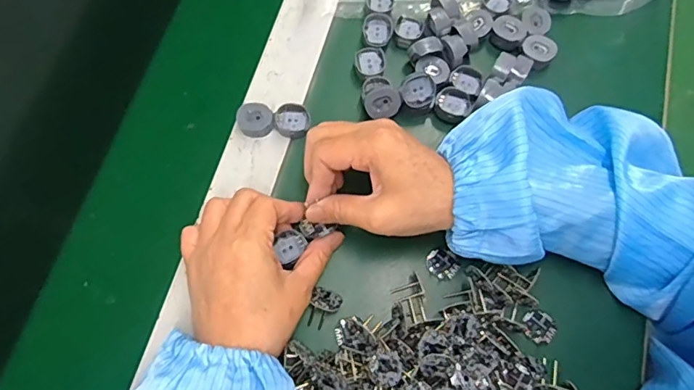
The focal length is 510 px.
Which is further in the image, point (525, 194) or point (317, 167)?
point (317, 167)

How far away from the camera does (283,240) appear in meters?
0.376

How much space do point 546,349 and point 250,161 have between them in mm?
265

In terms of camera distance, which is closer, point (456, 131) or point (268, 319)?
point (268, 319)

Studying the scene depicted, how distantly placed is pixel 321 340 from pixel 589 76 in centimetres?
32.5

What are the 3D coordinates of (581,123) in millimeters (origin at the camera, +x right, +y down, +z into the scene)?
(188, -57, 407)

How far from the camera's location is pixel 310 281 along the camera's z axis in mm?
352

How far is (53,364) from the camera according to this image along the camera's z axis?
0.362 m

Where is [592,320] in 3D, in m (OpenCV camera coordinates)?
(0.181, 0.093, 0.374)

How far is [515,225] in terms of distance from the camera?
0.317 m

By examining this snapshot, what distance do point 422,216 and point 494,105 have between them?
0.091m

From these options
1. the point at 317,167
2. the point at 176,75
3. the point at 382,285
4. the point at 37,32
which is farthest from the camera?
the point at 37,32

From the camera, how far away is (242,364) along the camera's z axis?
0.298 m

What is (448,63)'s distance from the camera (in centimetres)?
42.7

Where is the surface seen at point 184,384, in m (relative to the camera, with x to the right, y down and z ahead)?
(-0.092, 0.108, 0.288)

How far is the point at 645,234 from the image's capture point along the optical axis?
1.103 feet

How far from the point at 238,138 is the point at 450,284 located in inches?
8.03

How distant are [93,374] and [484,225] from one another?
0.297 metres

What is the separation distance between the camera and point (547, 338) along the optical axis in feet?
1.200

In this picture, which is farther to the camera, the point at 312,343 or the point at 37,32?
the point at 37,32

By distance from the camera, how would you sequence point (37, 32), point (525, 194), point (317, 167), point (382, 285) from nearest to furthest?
point (525, 194) < point (317, 167) < point (382, 285) < point (37, 32)

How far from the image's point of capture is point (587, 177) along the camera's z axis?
1.149 ft

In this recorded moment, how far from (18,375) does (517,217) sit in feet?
1.173
